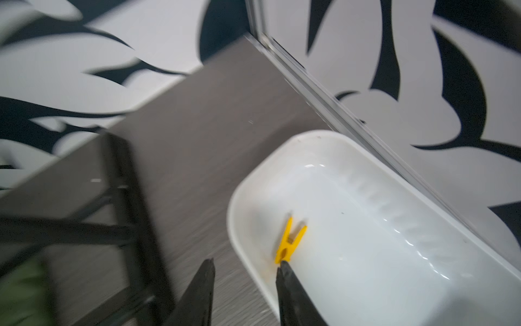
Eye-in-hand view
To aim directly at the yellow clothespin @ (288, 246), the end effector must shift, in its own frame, down.
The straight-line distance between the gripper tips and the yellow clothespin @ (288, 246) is 6 in.
